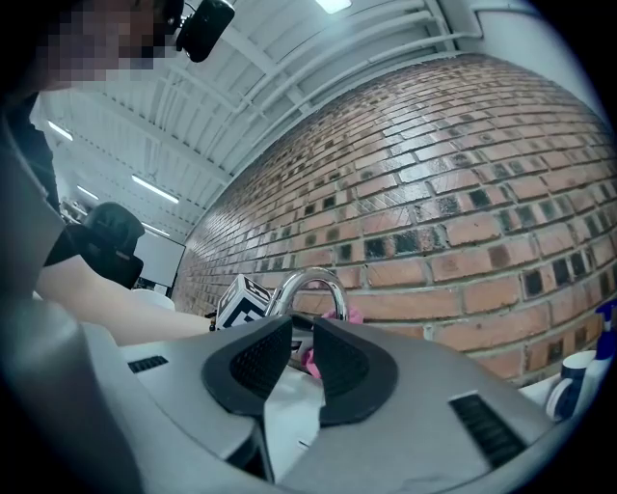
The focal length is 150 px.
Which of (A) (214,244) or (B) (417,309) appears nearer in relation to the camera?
(B) (417,309)

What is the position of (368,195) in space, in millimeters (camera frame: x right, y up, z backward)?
(176, 134, -366)

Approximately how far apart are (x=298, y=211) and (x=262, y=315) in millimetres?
424

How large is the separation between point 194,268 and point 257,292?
67.25 inches

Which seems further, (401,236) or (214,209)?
(214,209)

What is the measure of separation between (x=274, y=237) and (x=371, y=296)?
0.417m

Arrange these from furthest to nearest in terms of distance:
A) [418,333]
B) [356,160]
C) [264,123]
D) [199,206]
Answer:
1. [199,206]
2. [264,123]
3. [356,160]
4. [418,333]

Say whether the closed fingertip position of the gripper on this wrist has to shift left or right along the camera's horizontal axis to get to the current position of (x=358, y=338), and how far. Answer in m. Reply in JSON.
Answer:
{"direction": "right", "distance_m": 0.038}

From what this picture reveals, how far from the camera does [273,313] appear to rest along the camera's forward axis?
0.490 ft

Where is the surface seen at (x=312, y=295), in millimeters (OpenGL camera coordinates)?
(22, -131, -359)

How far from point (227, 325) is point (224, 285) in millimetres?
660

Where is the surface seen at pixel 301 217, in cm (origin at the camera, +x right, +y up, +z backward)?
(-1.0, 9.6, -51.1)

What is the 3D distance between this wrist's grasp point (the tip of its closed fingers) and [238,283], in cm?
12.1

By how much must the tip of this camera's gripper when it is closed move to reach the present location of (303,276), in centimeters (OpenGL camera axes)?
(0.6, 1.4, -6.9)

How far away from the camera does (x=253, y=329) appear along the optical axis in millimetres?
77

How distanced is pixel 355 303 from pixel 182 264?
127.35 inches

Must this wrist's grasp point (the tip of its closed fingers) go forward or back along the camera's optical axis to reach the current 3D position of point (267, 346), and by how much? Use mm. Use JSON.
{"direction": "back", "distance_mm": 32}

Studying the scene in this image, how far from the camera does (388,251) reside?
28.1 centimetres

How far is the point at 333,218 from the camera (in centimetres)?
41.6

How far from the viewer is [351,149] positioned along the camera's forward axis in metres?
0.489

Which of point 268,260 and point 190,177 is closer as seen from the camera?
point 268,260

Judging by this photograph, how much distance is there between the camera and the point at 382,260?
0.284 m

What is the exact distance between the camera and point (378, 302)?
257 millimetres

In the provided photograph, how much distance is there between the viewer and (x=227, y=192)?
179.7 cm

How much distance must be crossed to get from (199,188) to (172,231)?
7.993 feet

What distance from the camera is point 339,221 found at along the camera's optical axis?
39.6 cm

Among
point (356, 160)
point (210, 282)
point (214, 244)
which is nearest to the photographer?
point (356, 160)
